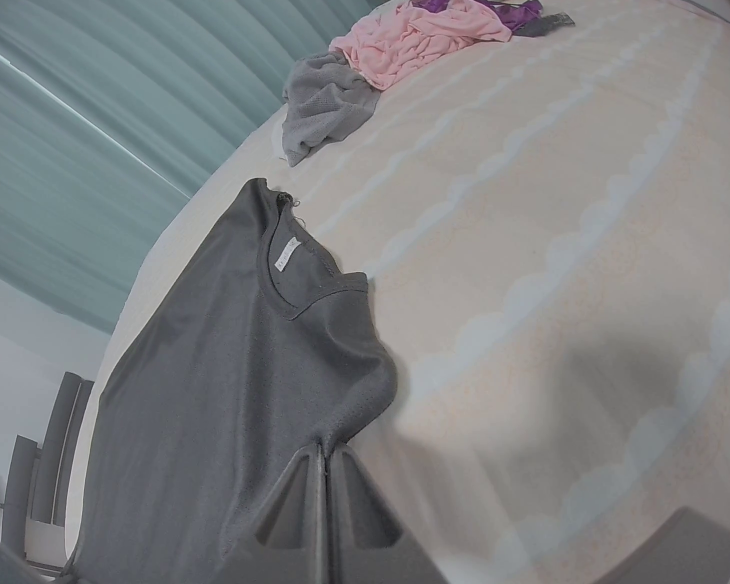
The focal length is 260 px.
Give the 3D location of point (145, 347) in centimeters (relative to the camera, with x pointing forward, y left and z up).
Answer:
(30.8, 34.0, -8.2)

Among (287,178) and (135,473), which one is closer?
(135,473)

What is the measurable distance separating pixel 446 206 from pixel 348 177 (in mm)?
123

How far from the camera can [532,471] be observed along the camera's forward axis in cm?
7.4

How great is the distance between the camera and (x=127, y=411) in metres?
0.258

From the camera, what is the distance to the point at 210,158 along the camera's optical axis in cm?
124.1

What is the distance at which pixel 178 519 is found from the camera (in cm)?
11.8

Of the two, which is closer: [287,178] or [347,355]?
[347,355]

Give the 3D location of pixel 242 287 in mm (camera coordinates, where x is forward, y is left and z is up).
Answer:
(232, 117, 6)

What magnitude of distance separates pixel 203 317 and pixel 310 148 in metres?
0.273

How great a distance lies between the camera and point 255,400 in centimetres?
14.3

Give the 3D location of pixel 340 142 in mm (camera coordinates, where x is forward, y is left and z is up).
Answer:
(307, 26, 190)

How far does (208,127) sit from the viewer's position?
1.134 meters

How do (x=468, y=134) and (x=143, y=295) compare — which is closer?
(x=468, y=134)

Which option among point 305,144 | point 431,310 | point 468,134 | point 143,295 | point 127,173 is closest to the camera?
point 431,310

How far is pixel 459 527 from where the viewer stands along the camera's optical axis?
7.3cm

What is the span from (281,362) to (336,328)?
51 millimetres

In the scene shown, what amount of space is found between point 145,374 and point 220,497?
0.902ft

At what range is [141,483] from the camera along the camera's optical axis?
16.2cm

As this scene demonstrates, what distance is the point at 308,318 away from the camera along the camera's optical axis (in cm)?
14.8

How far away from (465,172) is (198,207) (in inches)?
33.27

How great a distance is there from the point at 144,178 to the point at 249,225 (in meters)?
1.575

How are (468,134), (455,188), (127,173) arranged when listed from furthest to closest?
(127,173) > (468,134) > (455,188)
